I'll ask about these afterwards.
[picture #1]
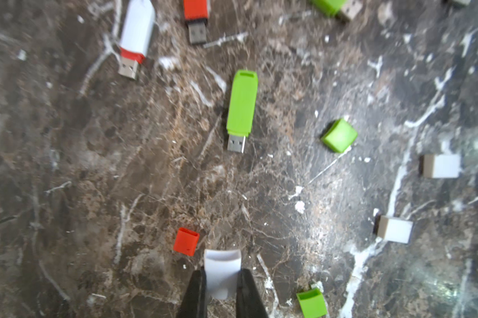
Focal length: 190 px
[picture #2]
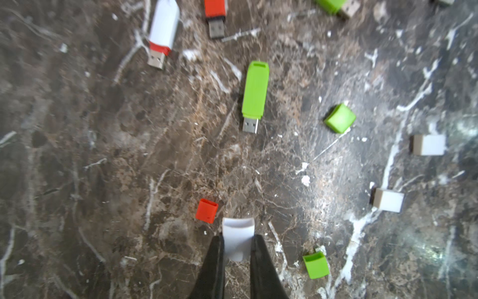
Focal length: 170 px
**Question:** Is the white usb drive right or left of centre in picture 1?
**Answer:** left

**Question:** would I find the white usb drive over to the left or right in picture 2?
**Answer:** left

